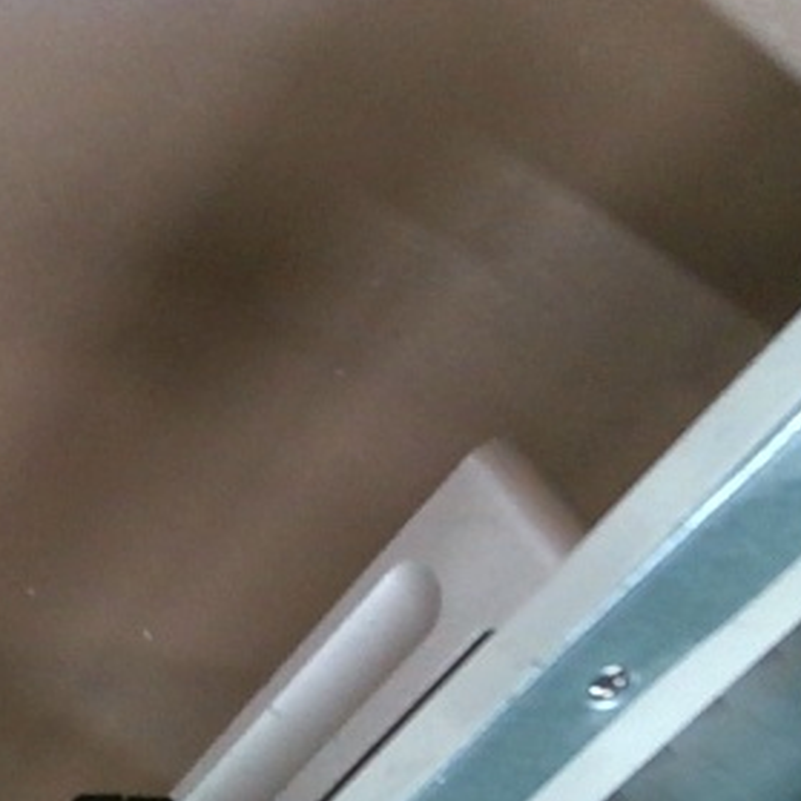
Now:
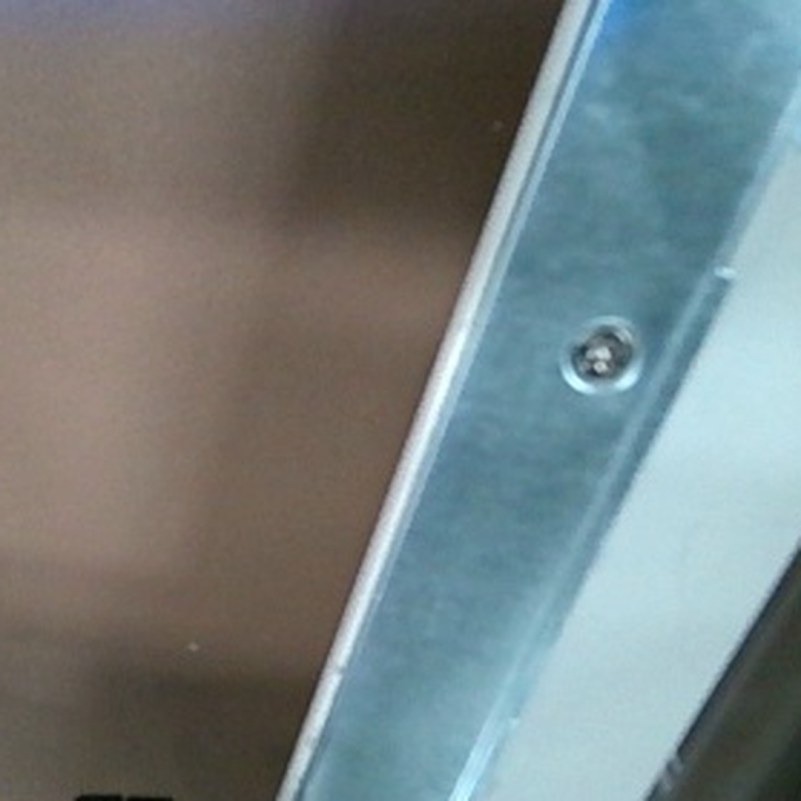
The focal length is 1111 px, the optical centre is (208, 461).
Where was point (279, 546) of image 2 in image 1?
[121, 532]
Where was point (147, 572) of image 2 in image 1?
[15, 531]
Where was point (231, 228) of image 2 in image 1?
[173, 298]
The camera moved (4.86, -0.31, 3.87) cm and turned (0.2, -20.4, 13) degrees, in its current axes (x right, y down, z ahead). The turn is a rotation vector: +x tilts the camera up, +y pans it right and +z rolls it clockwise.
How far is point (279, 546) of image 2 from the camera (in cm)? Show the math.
Same point in image 1: (121, 532)
Lens distortion: small
Corrected for the turn = (121, 532) rotated by (-0.2, 20.4, -13) degrees = (541, 511)
Parallax in x = 541 - 279 = 262 px
Pixels from centre = 541 - 208 = 333 px
Depth = (focal length * move right - pixels from centre * move ahead) / parallax = (1111 * 4.86 - 333 * 3.87) / 262 = (5399.46 - 1288.71) / 262 = 4110.75 / 262 = 15.7 cm
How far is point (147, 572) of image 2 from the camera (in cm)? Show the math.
Same point in image 1: (15, 531)
Lens distortion: small
Corrected for the turn = (15, 531) rotated by (-0.2, 20.4, -13) degrees = (433, 532)
Parallax in x = 433 - 147 = 286 px
Pixels from centre = 433 - 208 = 225 px
Depth = (focal length * move right - pixels from centre * move ahead) / parallax = (1111 * 4.86 - 225 * 3.87) / 286 = (5399.46 - 870.75) / 286 = 4528.71 / 286 = 15.8 cm
